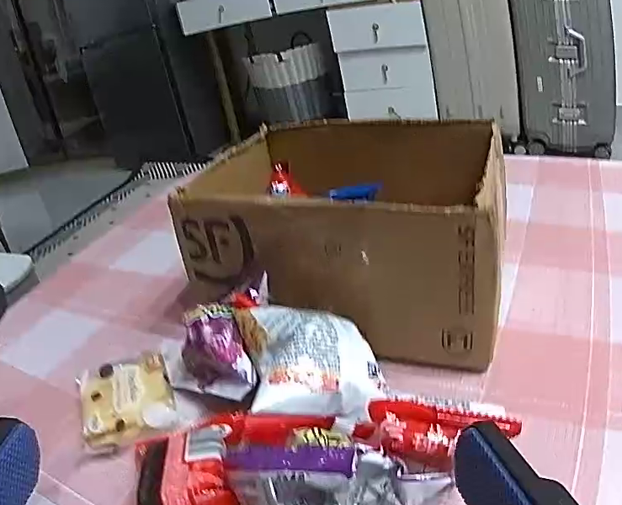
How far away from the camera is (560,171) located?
0.563 m

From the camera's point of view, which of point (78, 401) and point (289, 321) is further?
point (78, 401)

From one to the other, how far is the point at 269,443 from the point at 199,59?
268.2cm

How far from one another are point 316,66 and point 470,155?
204.2 cm

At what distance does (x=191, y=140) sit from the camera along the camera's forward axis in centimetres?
264.8

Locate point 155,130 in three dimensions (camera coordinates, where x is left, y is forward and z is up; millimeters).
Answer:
(835, 2684, 678)

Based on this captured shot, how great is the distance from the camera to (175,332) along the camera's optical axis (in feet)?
1.317

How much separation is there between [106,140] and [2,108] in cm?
110.6

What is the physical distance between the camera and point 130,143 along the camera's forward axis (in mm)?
2811

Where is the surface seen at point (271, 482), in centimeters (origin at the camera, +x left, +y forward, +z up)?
(1.4, 19.6, -9.3)

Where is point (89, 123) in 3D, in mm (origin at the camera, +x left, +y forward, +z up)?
(1391, 3025, 848)

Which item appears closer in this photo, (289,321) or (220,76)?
(289,321)

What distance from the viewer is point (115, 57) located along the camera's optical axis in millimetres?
2546

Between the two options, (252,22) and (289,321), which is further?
(252,22)

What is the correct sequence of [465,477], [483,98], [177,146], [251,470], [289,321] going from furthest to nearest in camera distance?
[177,146], [483,98], [289,321], [251,470], [465,477]

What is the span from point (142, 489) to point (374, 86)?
211.9 centimetres

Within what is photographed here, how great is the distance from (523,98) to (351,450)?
1985mm

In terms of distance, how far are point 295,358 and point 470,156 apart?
24.9cm

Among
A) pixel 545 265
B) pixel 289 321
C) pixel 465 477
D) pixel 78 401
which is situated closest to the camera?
pixel 465 477

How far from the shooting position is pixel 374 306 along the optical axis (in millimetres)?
313

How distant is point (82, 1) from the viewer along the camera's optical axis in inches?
95.89

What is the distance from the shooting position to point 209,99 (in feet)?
8.834

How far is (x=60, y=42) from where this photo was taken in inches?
108.88
